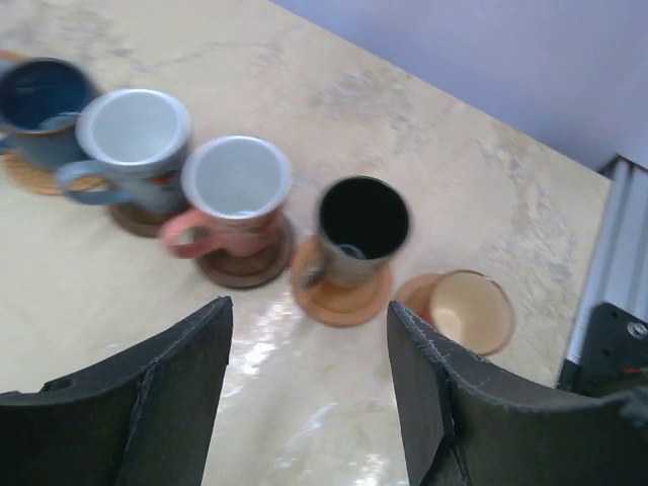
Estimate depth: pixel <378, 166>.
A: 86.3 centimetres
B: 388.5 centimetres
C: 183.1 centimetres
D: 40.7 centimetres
D
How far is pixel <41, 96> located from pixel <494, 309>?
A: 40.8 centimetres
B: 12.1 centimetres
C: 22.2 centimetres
A
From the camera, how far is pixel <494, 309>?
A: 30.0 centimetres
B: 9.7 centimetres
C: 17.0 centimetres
A
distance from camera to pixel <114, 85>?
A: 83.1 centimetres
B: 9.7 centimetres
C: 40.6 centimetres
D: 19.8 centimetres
C
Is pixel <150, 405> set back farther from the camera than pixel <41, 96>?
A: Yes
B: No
B
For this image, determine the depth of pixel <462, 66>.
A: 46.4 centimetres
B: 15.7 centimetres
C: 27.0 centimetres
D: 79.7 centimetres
A
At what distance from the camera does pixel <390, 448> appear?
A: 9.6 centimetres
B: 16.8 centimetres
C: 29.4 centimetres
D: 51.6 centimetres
C
